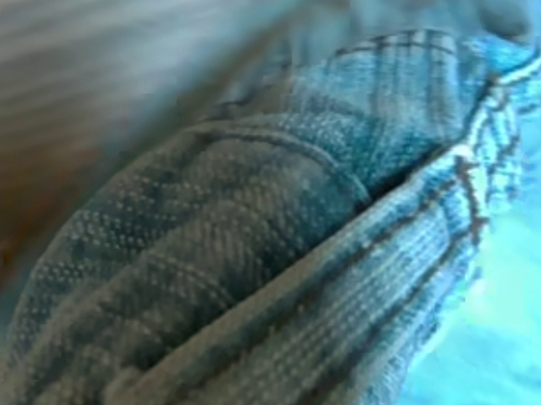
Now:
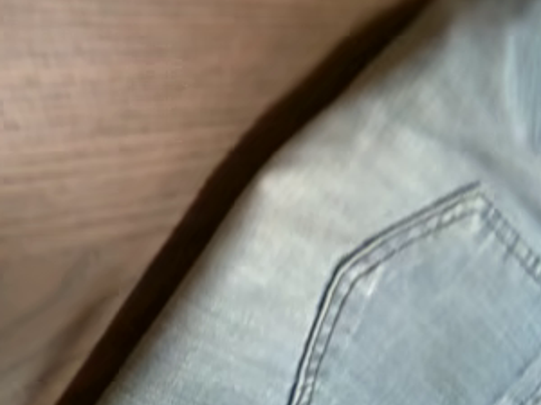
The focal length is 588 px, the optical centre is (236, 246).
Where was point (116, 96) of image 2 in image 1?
out of view
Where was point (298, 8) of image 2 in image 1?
out of view
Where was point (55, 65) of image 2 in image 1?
out of view
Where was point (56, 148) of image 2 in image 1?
out of view
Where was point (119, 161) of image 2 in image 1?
out of view
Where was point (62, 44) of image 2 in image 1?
out of view
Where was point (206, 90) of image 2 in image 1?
out of view
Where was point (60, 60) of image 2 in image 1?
out of view
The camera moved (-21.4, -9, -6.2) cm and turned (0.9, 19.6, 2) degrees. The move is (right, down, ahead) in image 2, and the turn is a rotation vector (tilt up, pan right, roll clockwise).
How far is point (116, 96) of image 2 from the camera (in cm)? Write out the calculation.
Match in image 1: out of view, so can't triangulate
Depth by eye ≈ 18.1 cm
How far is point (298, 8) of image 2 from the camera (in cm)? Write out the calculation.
Match in image 1: out of view, so can't triangulate
Depth by eye ≈ 20.9 cm
